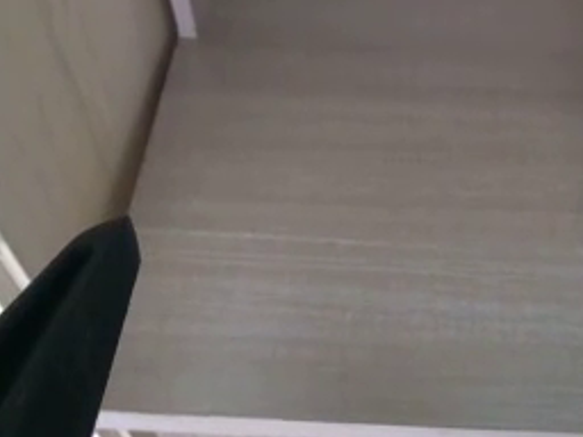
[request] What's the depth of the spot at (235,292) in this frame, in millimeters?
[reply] roughly 482 millimeters
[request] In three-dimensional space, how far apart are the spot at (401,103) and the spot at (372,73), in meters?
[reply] roughly 0.040 meters
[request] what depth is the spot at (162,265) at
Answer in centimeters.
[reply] roughly 49.8 centimeters
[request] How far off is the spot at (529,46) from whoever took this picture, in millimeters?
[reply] roughly 613 millimeters
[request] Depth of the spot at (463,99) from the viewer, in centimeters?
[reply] roughly 57.8 centimeters
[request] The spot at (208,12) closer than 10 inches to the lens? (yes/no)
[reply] no
